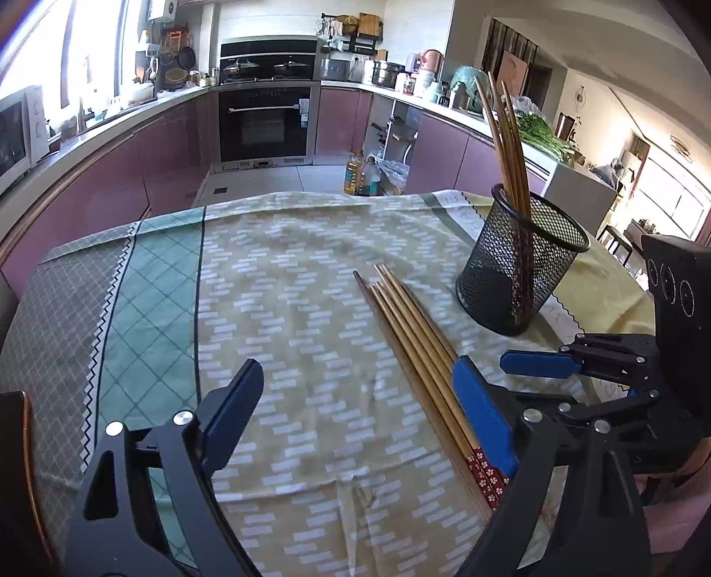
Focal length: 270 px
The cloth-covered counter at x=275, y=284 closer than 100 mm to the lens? Nope
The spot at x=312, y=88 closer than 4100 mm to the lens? Yep
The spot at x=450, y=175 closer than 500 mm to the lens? Nope
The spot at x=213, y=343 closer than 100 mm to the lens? Nope
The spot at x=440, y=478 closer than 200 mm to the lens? Yep
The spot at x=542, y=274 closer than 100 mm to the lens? Nope
